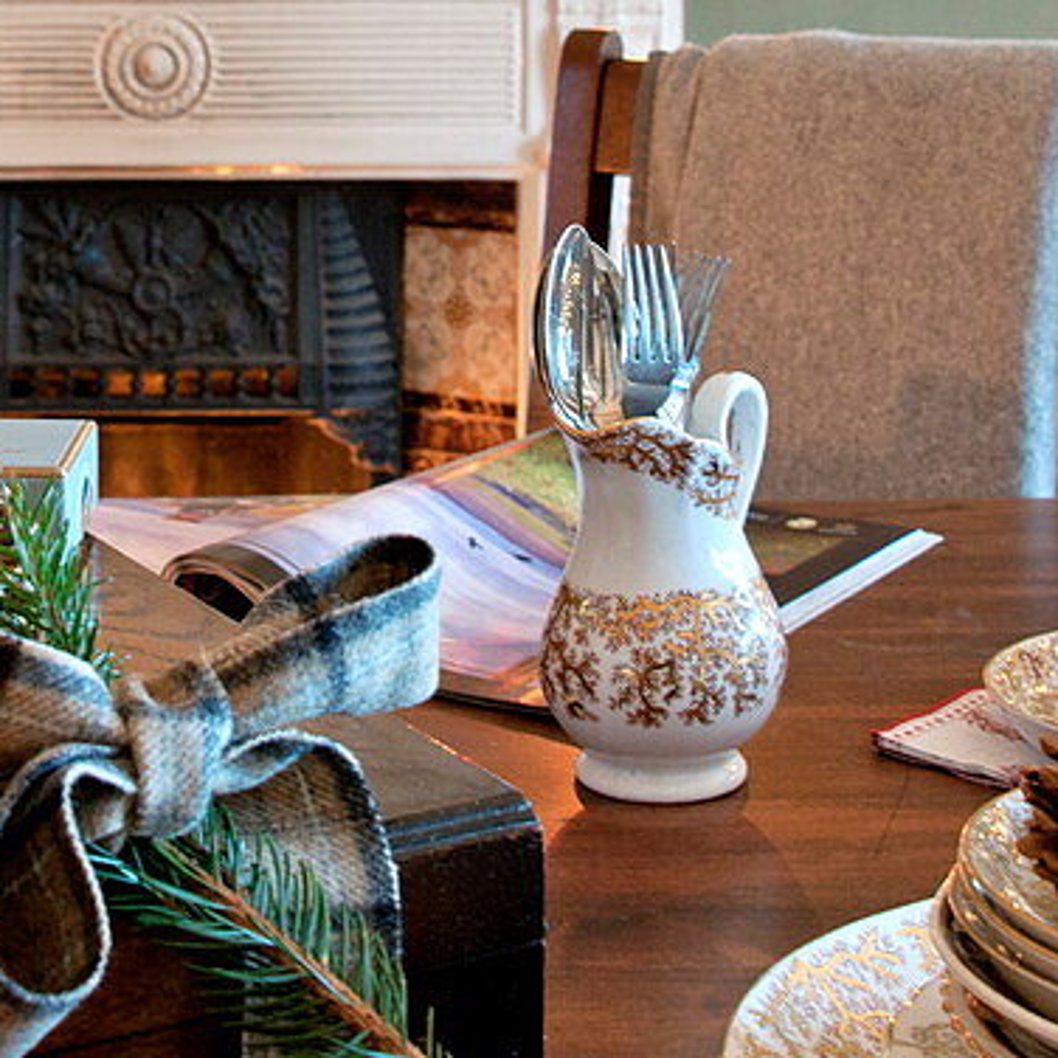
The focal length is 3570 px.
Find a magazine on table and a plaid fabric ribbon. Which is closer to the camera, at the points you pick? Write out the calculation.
Magazine on table: at (476, 552), depth ≈ 154.6 cm
Plaid fabric ribbon: at (111, 797), depth ≈ 89.3 cm
Comparison: 89.3 < 154.6
Closer to the camera: plaid fabric ribbon
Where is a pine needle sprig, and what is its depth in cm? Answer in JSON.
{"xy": [294, 966], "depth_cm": 92.2}
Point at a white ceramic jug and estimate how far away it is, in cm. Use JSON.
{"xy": [668, 603], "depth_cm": 125.9}
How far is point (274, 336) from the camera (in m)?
3.49
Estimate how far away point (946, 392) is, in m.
2.02
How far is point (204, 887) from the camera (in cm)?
92.1
